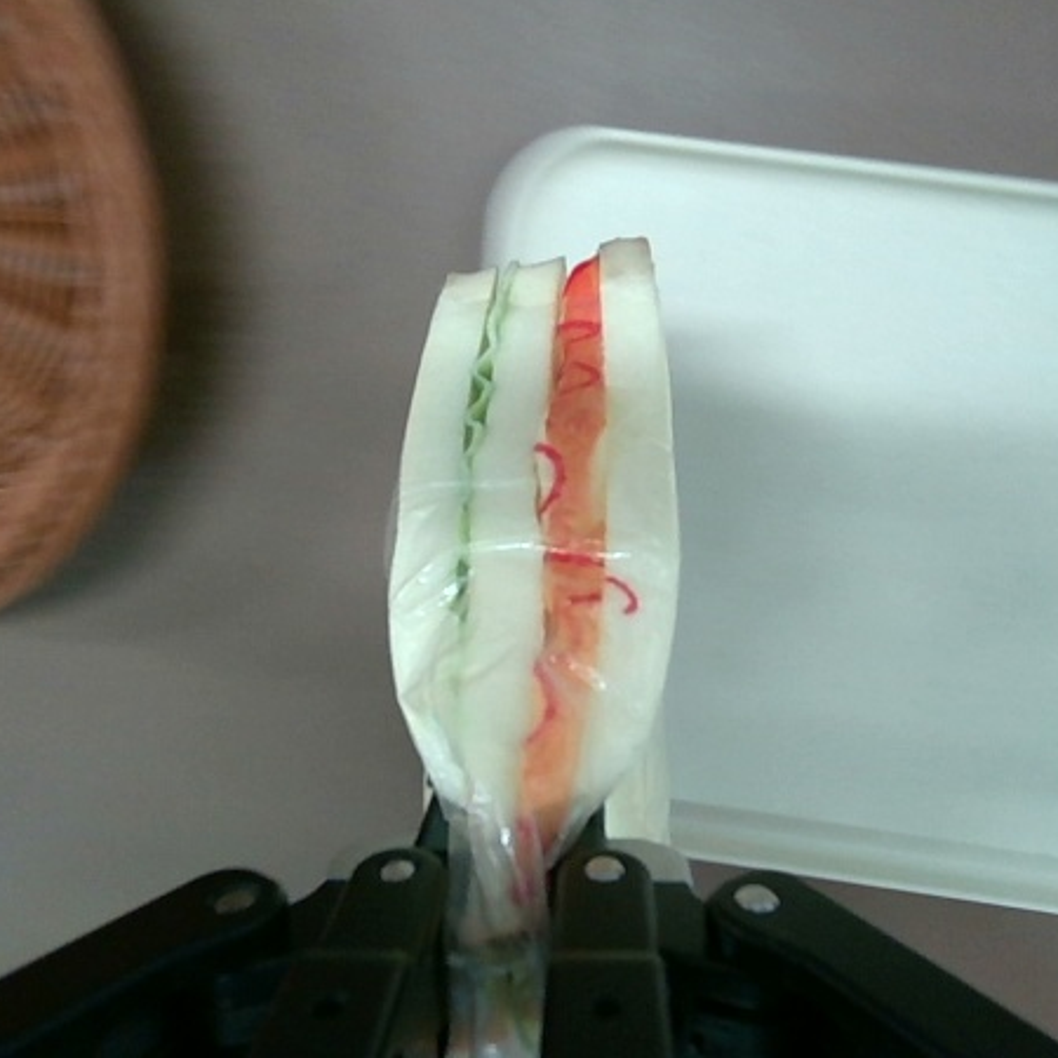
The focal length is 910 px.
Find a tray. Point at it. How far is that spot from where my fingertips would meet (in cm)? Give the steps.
Where the fingertips would meet: pixel (528, 798), depth ≈ 16.3 cm
Tray: pixel (1009, 640), depth ≈ 33.6 cm
Forward = object depth - fingertip depth = 33.6 - 16.3 = 17.3 cm
Right of the fingertips ≈ 16.5 cm
Down from the fingertips ≈ -0.3 cm
Total distance = sqrt(forward^2 + right^2 + down^2) = sqrt(17.3^2 + 16.5^2 + (-0.3)^2) = 23.9 cm
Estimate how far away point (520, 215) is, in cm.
30.5
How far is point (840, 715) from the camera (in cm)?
35.2
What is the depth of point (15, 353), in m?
0.323
